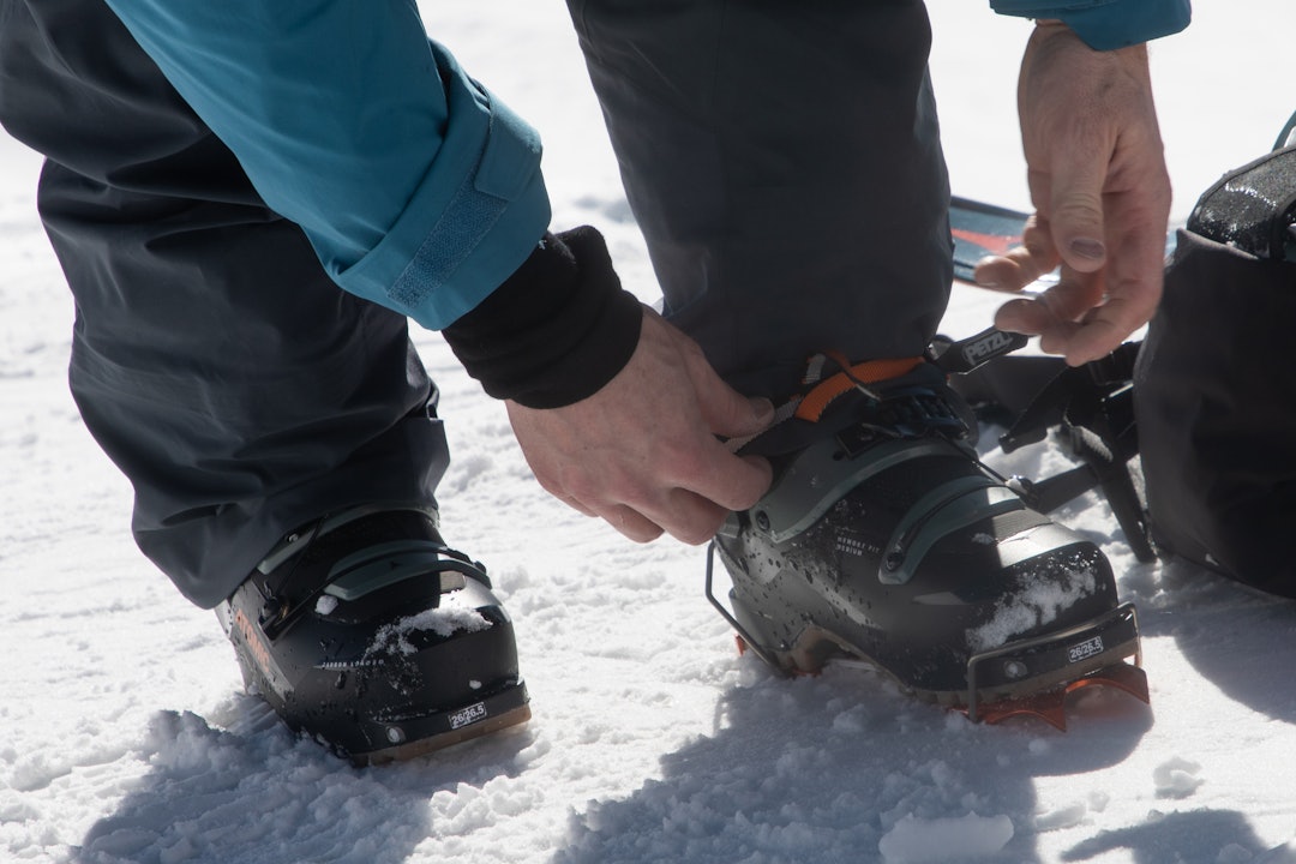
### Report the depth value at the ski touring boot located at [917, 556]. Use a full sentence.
The ski touring boot located at [917, 556] lies at roughly 101.3 centimeters from the camera.

